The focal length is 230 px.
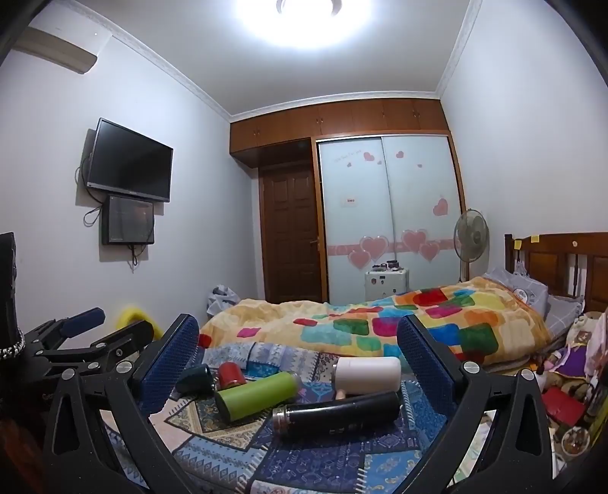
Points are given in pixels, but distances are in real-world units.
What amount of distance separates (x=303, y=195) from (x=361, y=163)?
978 mm

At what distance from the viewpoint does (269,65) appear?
161.9cm

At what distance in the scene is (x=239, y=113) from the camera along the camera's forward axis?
2.45 m

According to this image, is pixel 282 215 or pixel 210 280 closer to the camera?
pixel 210 280

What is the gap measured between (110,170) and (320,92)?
217.6 cm

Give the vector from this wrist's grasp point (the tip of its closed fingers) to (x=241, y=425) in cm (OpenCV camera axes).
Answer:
(-10.2, 28.0, 20.7)

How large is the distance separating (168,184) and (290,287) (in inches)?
80.49

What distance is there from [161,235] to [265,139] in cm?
161.3

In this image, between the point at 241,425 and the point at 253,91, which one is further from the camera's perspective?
the point at 253,91

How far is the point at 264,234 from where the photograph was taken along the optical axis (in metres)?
3.16

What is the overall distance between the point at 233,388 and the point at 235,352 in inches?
15.61

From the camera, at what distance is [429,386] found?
7.2 centimetres

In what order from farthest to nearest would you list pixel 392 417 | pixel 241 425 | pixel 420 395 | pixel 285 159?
pixel 285 159, pixel 420 395, pixel 241 425, pixel 392 417

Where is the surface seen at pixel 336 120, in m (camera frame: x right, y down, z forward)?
(0.429, -1.418, 2.230)

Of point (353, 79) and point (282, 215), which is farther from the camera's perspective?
point (282, 215)

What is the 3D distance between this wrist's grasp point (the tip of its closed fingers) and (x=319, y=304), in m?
1.25

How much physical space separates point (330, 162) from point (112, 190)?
2007 millimetres

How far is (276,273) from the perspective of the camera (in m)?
3.13

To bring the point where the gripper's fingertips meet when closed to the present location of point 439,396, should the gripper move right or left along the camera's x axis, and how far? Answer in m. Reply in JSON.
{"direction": "right", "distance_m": 0.052}

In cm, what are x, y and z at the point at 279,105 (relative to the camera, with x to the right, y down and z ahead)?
(-20.4, -170.6, 234.3)

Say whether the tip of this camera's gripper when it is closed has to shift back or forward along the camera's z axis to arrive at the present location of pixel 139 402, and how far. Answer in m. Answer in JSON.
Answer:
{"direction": "back", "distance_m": 0.075}

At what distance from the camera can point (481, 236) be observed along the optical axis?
1.46 metres

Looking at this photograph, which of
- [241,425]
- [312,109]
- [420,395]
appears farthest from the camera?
[312,109]

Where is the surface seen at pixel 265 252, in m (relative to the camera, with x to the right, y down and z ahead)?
(-0.427, 0.010, 3.161)

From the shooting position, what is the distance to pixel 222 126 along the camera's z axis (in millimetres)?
2395

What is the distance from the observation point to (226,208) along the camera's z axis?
2.50 meters

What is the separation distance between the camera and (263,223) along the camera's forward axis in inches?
124.43
